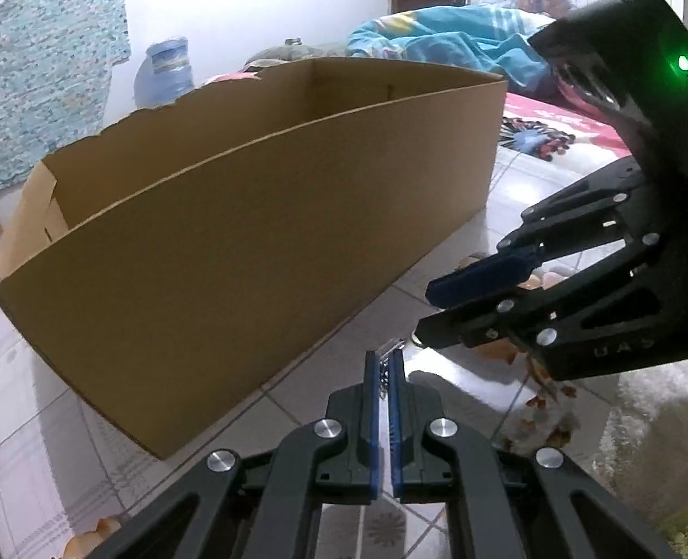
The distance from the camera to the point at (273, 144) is 0.10m.
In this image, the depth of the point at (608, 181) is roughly 0.11m.
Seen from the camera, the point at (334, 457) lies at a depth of 0.07m.
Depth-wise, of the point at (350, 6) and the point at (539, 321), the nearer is the point at (539, 321).
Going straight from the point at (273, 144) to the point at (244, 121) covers 0.24m.
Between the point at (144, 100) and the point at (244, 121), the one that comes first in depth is the point at (244, 121).
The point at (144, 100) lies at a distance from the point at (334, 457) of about 2.15m.
